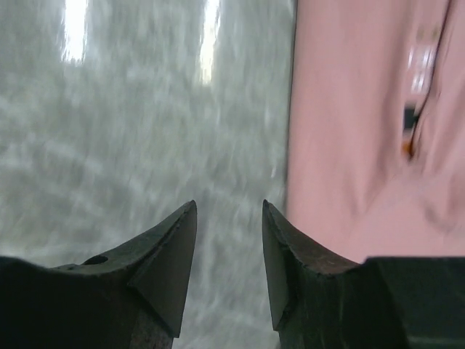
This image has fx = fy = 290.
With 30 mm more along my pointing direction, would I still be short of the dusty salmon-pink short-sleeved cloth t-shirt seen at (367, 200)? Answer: Yes.
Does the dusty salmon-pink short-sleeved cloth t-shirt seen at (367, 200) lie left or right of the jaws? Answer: Right.
